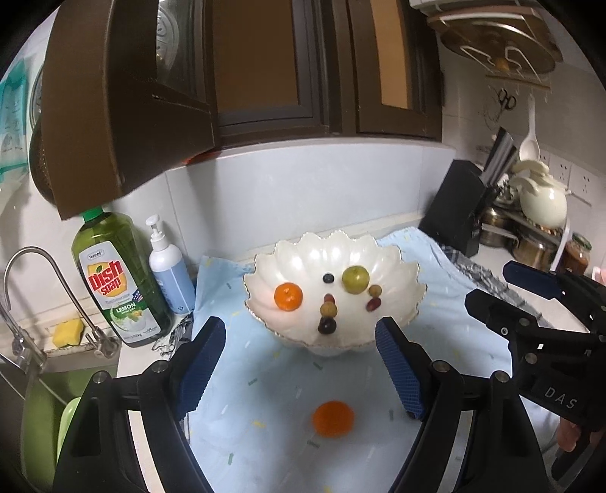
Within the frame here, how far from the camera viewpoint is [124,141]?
8.3 centimetres

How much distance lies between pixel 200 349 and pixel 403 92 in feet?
2.355

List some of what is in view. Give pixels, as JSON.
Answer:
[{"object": "sink tap", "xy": [61, 277]}, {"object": "teapot", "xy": [542, 197]}]

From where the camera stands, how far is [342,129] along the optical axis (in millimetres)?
471

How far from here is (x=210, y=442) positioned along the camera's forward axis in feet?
0.632

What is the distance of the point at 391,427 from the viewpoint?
7.97 inches

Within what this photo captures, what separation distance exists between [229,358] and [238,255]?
21.0 centimetres

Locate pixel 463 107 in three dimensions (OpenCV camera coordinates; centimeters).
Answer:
(50.6, -46.6, 47.5)

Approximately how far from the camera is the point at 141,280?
0.289m

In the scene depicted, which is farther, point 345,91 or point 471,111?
point 471,111

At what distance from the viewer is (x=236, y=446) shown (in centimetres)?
19.2

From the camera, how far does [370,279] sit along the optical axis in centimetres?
41.8

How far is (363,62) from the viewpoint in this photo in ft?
1.283

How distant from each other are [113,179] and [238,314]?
1.078 feet

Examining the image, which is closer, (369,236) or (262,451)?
(262,451)

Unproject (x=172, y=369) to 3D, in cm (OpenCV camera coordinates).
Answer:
(-4.7, 4.1, 6.9)

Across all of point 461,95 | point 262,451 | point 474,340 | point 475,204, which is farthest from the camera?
point 461,95

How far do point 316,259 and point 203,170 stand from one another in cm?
27.0
